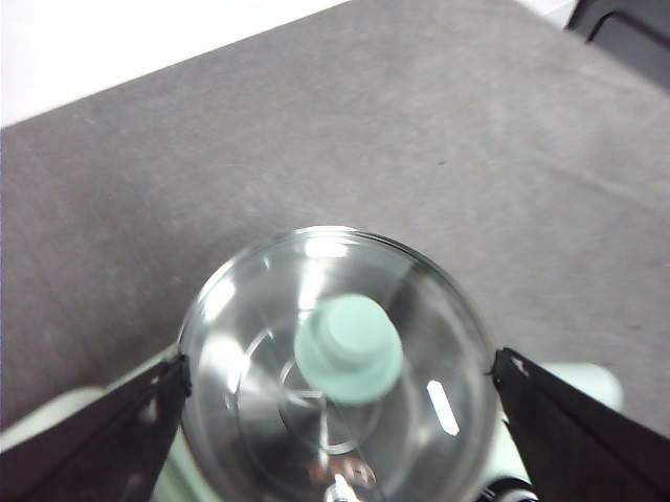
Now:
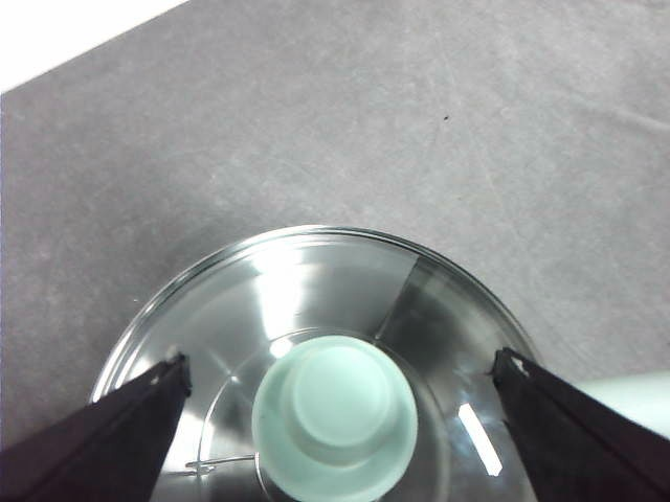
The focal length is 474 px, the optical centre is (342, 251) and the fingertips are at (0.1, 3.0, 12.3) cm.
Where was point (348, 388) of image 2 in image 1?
[363, 321]
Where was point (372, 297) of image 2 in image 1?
[376, 288]
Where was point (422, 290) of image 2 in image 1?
[415, 288]
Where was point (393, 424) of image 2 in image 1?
[388, 348]
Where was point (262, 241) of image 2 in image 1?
[301, 233]
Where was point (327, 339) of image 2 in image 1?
[349, 295]
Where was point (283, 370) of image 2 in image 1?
[318, 312]
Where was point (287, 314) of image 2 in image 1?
[312, 293]
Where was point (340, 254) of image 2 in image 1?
[356, 252]
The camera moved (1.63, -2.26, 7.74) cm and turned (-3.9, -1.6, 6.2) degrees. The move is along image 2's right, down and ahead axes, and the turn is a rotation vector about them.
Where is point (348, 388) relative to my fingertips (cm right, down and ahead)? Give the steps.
Same point in image 1: (363, 321)
Lens distortion: small
With the camera's turn undone = (363, 321) rotated by (3.9, 1.6, -6.2) degrees = (382, 285)
Parallax in y = 285 - 388 = -103 px
Pixels from centre = 285 - 251 = 34 px
Depth = (focal length * move down - pixels from centre * move ahead) / parallax = (474 * (-2.26) - 34 * 7.74) / (-103) = (-1071.24 - 263.16) / (-103) = -1334.4 / (-103) = 13.0 cm
Right of the camera = (x - centre x) * depth / focal length = (348 - 342) * 13.0 / 474 = 0.2 cm
Down from the camera = (y - centre y) * depth / focal length = (388 - 251) * 13.0 / 474 = 3.8 cm
Offset = (right, down, depth) - fingertips = (0.2, 3.8, 13.0) - (0.1, 3.0, 12.3) = (0.1, 0.8, 0.7) cm
Is that point where the fingertips would close? yes
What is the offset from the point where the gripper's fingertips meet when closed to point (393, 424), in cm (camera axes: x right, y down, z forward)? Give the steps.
Same point in image 1: (388, 348)
Lens distortion: small
With the camera's turn undone = (388, 348) rotated by (3.9, 1.6, -6.2) degrees = (409, 309)
Parallax in y = 309 - 424 = -115 px
Pixels from centre = 309 - 251 = 58 px
Depth = (focal length * move down - pixels from centre * move ahead) / parallax = (474 * (-2.26) - 58 * 7.74) / (-115) = (-1071.24 - 448.92) / (-115) = -1520.16 / (-115) = 13.2 cm
Right of the camera = (x - centre x) * depth / focal length = (393 - 342) * 13.2 / 474 = 1.4 cm
Down from the camera = (y - centre y) * depth / focal length = (424 - 251) * 13.2 / 474 = 4.8 cm
Offset = (right, down, depth) - fingertips = (1.4, 4.8, 13.2) - (0.1, 3.0, 12.3) = (1.3, 1.8, 0.9) cm
Is that point where the fingertips would close? no
